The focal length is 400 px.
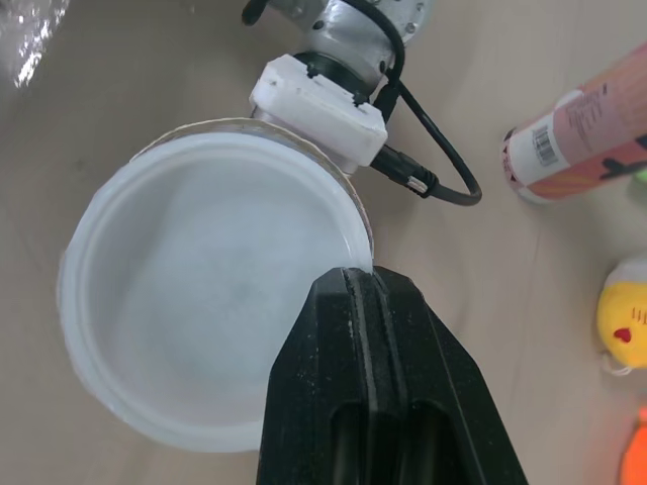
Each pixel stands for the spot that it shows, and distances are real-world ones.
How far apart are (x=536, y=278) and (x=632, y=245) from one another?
104mm

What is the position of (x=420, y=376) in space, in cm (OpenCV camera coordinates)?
(1.4, 2.0, 6.0)

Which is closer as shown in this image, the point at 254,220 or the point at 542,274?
the point at 254,220

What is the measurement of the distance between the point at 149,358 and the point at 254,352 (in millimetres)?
26

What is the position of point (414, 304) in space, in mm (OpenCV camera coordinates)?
(17, 11, 74)

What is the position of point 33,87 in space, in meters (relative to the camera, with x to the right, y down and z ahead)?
(-0.162, -0.087, 0.220)

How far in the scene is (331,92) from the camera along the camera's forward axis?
14.0 cm

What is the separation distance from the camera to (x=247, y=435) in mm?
99

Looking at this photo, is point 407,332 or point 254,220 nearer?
point 407,332

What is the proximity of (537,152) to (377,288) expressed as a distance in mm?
245

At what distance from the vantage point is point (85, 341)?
3.38 inches

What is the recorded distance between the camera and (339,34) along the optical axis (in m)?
0.19

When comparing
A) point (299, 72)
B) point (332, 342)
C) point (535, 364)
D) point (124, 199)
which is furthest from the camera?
point (535, 364)

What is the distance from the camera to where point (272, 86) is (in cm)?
12.5

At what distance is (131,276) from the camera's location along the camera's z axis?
9.7 centimetres

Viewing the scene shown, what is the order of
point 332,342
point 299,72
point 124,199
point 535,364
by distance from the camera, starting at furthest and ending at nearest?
1. point 535,364
2. point 299,72
3. point 124,199
4. point 332,342

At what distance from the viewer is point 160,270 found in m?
0.10

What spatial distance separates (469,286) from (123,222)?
9.32 inches

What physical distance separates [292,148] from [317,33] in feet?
0.41

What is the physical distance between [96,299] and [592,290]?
0.34 metres

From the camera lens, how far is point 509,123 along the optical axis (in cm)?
30.9

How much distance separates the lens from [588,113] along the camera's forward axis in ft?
0.76
